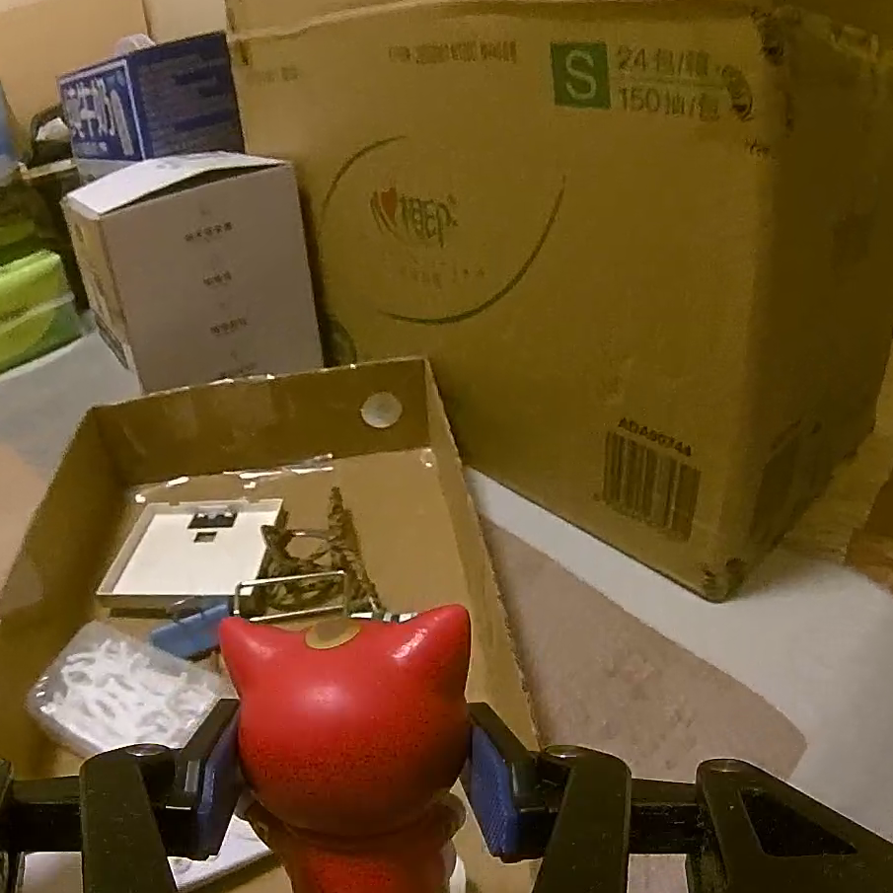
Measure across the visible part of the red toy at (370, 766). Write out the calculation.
Real size ≈ 3.6 cm
Endpoints: (245, 773), (464, 761)
Size in pixels = √((464 − 245)² + (773 − 761)²) = 219 px
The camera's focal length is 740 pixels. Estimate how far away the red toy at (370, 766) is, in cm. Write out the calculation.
Depth = focal length × real size ÷ size in pixels = 740 × 3.6 ÷ 219 = 12.2 cm
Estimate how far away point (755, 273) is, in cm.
23.4
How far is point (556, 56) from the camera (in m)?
0.248
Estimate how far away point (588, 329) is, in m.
0.316
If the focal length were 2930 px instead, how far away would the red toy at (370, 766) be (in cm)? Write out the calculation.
Depth = focal length × real size ÷ size in pixels = 2930 × 3.6 ÷ 219 = 48.2 cm
